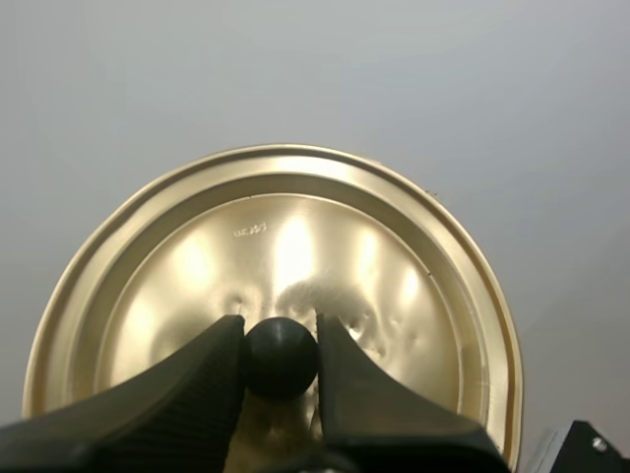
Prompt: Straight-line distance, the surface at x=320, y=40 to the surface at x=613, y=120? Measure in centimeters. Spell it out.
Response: Thirty-one centimetres.

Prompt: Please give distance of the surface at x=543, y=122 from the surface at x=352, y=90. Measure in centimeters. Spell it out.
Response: Twenty centimetres.

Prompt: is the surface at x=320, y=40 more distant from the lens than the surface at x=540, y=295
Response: No.

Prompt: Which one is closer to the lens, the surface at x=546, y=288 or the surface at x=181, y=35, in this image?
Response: The surface at x=181, y=35.

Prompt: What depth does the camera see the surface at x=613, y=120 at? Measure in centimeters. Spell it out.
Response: Forty centimetres.

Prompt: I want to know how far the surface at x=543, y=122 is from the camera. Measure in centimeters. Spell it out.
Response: Thirty-eight centimetres.

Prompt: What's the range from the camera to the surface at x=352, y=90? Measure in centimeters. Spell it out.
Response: Thirty-six centimetres.

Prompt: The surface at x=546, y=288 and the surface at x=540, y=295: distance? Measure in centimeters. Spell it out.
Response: One centimetre.

